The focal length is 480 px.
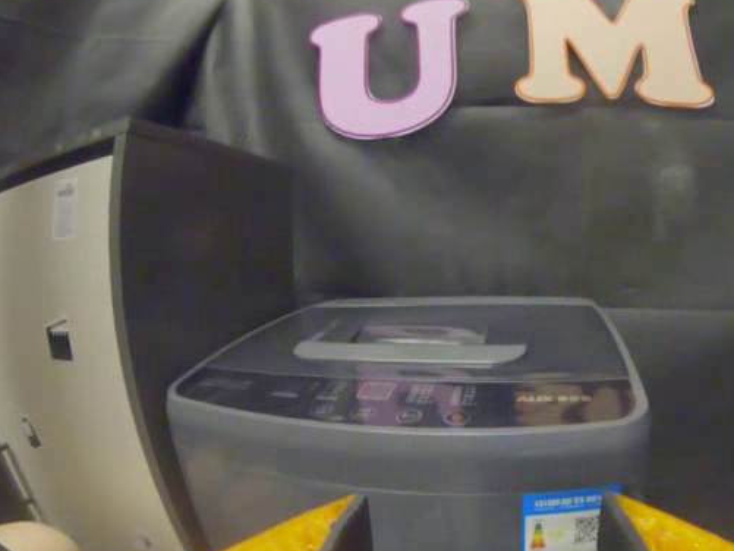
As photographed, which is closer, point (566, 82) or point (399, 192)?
point (566, 82)

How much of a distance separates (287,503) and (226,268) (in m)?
0.284

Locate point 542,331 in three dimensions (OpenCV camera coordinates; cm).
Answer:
(16.4, 6.1, 42.6)

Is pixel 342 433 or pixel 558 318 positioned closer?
pixel 342 433

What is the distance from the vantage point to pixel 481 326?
0.463m

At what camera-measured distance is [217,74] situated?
0.889m

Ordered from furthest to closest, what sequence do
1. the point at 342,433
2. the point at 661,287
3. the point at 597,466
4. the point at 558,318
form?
1. the point at 661,287
2. the point at 558,318
3. the point at 342,433
4. the point at 597,466

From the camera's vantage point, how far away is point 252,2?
0.865 m

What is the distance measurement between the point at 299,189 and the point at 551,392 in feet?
2.194

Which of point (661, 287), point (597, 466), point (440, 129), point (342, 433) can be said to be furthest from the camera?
point (440, 129)

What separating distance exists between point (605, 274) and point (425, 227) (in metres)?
0.300

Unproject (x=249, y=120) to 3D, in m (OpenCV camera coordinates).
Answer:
(-0.246, -0.344, 0.887)

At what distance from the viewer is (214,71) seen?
2.917 ft

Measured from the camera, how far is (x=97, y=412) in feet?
1.265

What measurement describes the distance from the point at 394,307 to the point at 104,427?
1.206ft

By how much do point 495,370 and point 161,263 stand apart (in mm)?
304

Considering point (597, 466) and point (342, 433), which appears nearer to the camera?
point (597, 466)

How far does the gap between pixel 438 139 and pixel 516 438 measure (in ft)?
1.996

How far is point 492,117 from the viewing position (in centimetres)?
71.0

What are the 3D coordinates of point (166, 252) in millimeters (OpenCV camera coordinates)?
(-184, -26, 410)

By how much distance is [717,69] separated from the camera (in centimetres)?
57.5

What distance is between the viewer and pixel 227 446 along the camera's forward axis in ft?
1.095

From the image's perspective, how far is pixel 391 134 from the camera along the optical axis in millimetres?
781
